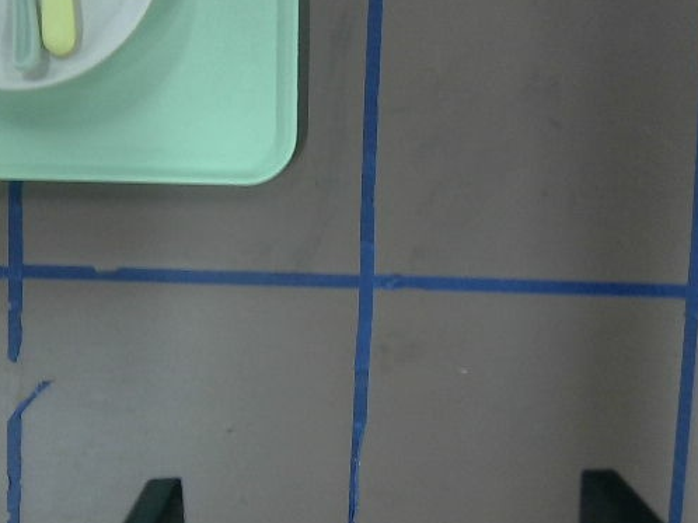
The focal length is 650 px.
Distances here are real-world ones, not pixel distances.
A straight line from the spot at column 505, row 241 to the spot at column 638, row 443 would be 18 centimetres long.
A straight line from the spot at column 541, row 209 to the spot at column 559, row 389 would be 13 centimetres long.
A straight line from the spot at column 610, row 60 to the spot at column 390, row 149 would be 17 centimetres long.
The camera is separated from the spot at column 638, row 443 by 49 centimetres.
